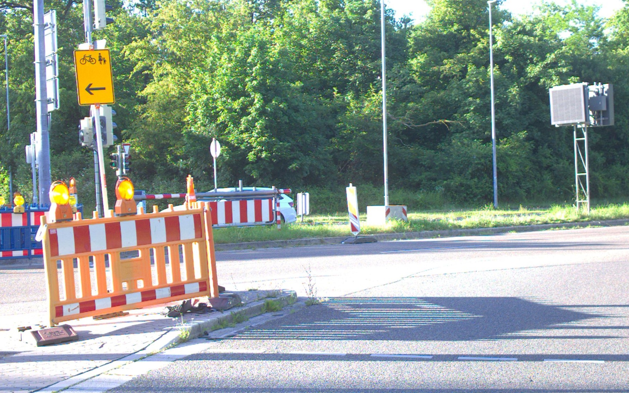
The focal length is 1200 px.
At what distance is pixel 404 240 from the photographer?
2817cm

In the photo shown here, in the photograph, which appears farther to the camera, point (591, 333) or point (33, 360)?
point (591, 333)

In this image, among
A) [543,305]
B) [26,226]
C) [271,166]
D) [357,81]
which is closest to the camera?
[543,305]

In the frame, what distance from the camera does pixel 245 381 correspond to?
8.93 metres

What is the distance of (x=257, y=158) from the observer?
56.5 meters

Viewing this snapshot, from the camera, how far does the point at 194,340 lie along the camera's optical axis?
10.7 m

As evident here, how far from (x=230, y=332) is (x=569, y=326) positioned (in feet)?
11.1

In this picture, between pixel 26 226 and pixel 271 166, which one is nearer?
pixel 26 226

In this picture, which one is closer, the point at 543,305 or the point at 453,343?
the point at 453,343

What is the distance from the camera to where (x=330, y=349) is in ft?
34.4

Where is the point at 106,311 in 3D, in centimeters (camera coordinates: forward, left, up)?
(1133, 196, -108)

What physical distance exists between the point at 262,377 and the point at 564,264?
449 inches

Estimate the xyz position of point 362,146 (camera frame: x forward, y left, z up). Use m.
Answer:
(60.19, -2.43, 2.52)

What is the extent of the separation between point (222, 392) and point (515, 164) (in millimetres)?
52751

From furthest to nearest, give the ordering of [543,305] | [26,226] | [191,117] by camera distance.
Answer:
[191,117]
[26,226]
[543,305]

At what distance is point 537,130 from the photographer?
6374cm

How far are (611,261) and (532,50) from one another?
154 feet

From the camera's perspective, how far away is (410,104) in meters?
64.2

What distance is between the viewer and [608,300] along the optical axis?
14.3m

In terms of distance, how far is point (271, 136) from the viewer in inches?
2166

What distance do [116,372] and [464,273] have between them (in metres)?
9.58

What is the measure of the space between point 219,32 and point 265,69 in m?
7.75

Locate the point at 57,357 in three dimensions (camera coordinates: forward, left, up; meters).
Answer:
(10.07, 2.15, -1.33)
